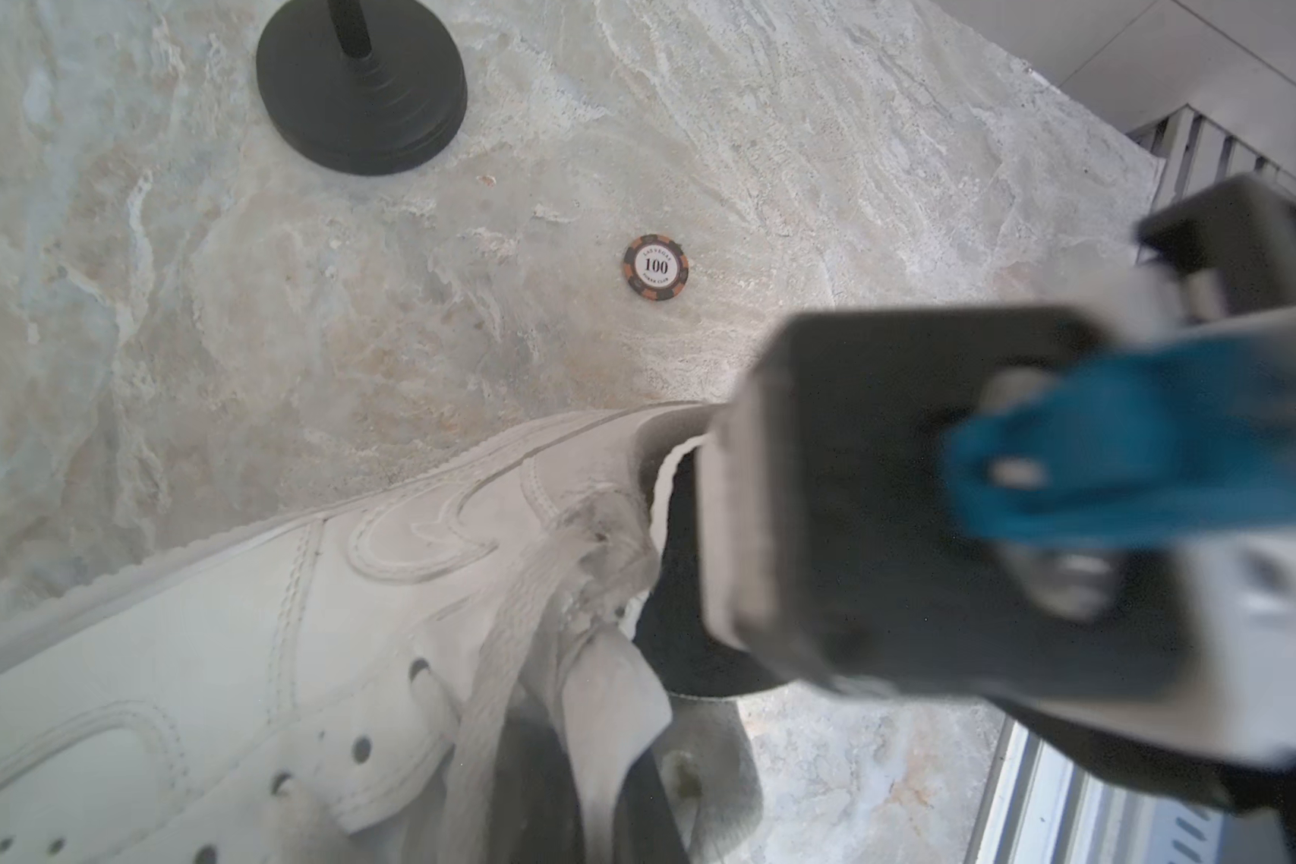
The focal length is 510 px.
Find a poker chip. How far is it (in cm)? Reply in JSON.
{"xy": [654, 264], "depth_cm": 30.3}
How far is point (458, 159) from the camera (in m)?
0.30
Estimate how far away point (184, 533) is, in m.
0.23
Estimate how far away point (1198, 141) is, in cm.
40.9
